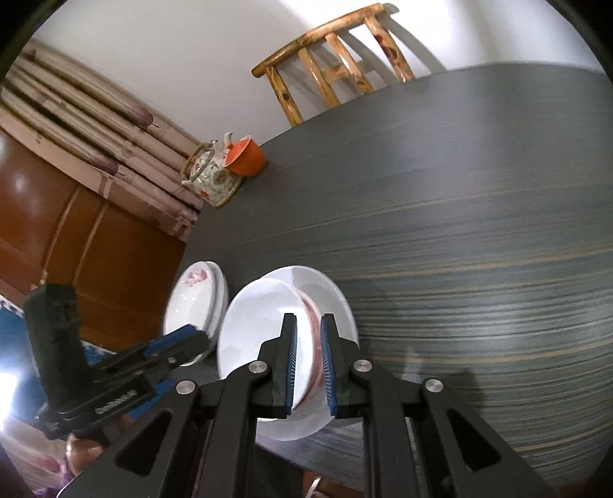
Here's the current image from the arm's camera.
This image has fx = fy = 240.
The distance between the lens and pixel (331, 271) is 10 inches.
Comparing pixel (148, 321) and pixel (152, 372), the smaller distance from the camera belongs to pixel (152, 372).
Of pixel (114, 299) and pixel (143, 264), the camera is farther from pixel (143, 264).
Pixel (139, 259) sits 35 inches from the camera.
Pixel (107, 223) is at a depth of 30 inches.
